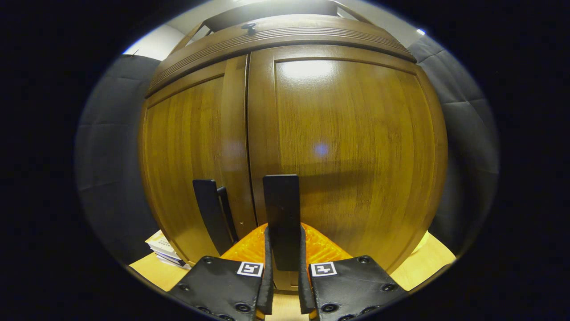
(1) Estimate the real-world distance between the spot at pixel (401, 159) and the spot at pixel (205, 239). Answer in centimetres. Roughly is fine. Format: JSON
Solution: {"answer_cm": 32}
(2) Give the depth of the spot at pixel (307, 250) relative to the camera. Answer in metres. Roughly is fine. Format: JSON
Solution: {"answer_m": 0.09}
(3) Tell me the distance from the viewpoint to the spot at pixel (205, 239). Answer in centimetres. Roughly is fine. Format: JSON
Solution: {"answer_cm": 18}
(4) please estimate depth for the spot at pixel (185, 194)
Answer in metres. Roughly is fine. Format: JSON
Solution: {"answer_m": 0.17}
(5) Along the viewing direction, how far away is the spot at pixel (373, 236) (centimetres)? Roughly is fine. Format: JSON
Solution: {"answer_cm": 15}
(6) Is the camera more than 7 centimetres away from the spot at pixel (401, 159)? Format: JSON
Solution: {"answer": true}
